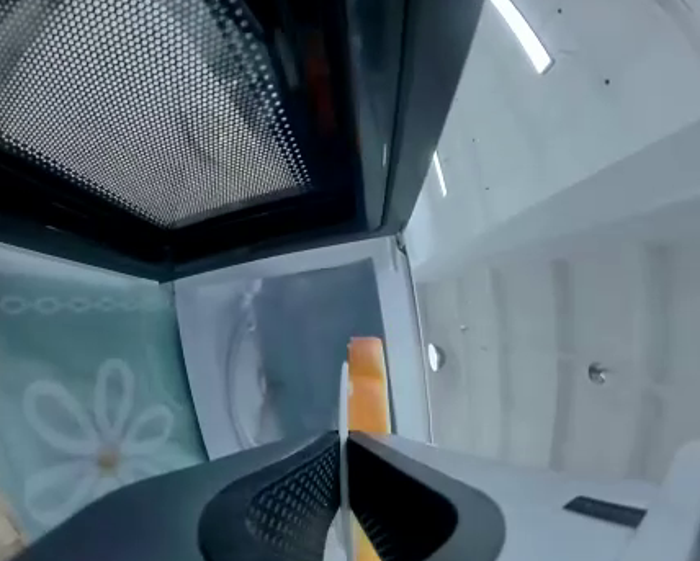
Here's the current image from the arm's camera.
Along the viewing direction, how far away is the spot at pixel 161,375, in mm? 179 mm.
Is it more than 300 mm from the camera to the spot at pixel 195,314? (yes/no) No.
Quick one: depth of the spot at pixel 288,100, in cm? 9.4 cm.
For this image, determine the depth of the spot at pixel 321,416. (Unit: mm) 216 mm.
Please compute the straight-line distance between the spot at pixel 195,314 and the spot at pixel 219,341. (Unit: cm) 3.7 cm.
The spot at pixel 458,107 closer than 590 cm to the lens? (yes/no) Yes.
